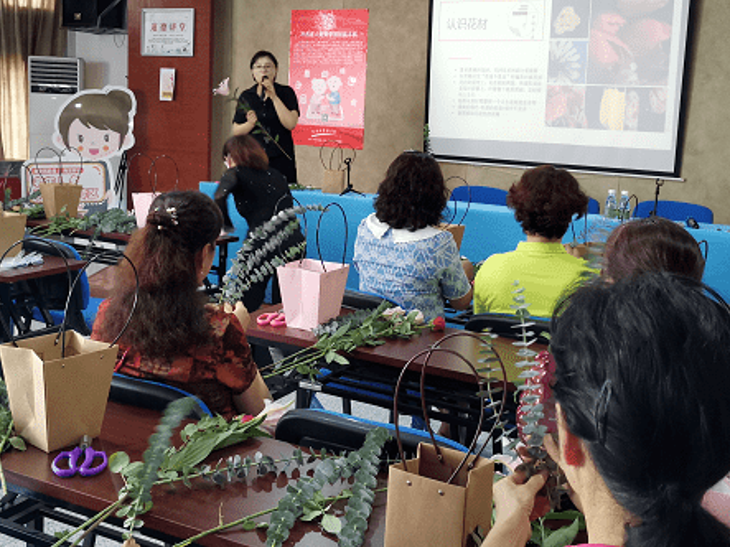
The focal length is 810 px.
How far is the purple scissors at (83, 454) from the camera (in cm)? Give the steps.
Edges: (58, 476), (100, 450)
True size across the line of sight ≈ 8.9 cm
Size in pixels = √((100 − 58)² + (476 − 450)²) = 49 px
Depth = focal length × true size ÷ size in pixels = 810 × 8.9 ÷ 49 = 147.1 cm
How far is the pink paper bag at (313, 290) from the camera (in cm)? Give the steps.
Edges: (312, 259), (312, 331)
True size across the line of sight ≈ 22.1 cm
Size in pixels = 331 − 259 = 72 px
Depth = focal length × true size ÷ size in pixels = 810 × 22.1 ÷ 72 = 248.6 cm
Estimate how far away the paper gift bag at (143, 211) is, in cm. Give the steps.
Edges: (142, 192), (142, 227)
True size across the line of sight ≈ 18.2 cm
Size in pixels = 227 − 192 = 35 px
Depth = focal length × true size ÷ size in pixels = 810 × 18.2 ÷ 35 = 421.2 cm
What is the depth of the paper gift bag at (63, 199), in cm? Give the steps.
Edges: (40, 191), (81, 191)
True size across the line of sight ≈ 22.5 cm
Size in pixels = 81 − 40 = 41 px
Depth = focal length × true size ÷ size in pixels = 810 × 22.5 ÷ 41 = 444.5 cm
